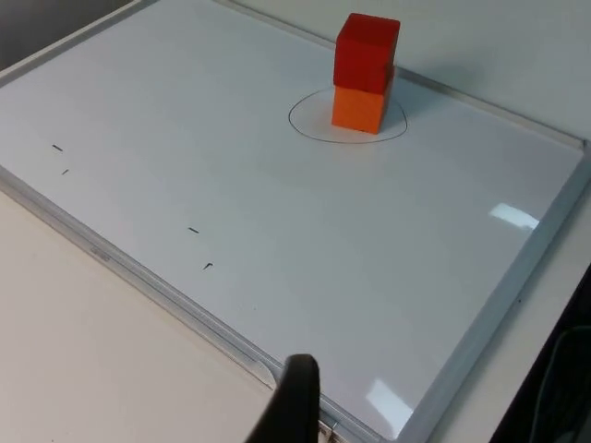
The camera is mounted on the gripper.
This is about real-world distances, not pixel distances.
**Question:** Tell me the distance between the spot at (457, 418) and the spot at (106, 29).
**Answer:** 25.1 inches

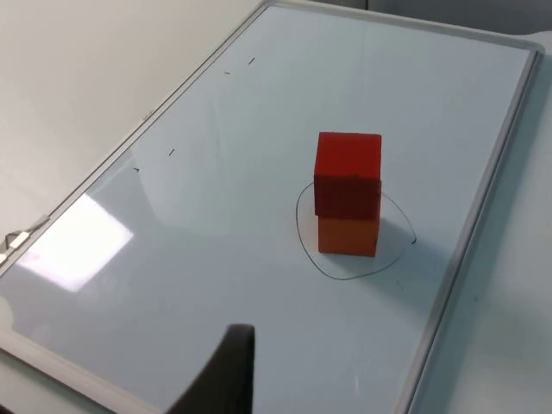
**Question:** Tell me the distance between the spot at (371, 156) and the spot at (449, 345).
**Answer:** 6.3 inches

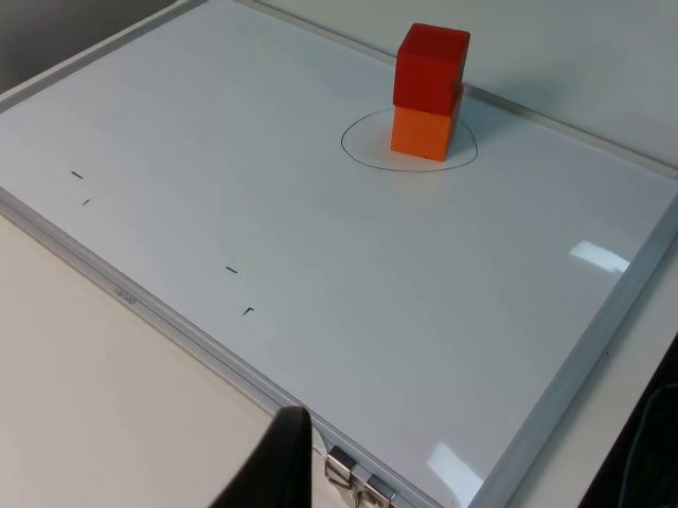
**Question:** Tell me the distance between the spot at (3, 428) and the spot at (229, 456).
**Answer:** 6.0 inches

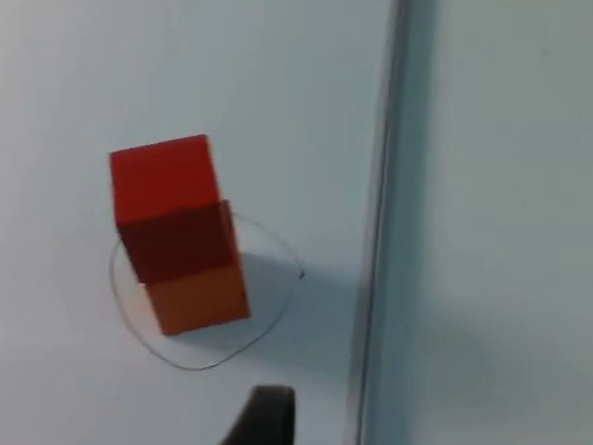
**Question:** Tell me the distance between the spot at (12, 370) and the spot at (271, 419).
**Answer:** 15.5 inches

